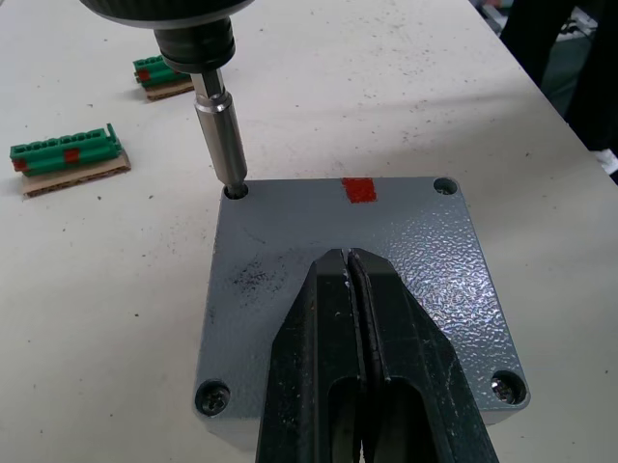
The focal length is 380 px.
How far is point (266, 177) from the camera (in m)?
0.198
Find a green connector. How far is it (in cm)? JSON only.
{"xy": [52, 154], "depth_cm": 18.6}
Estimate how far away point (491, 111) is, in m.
0.237
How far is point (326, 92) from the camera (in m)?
0.245
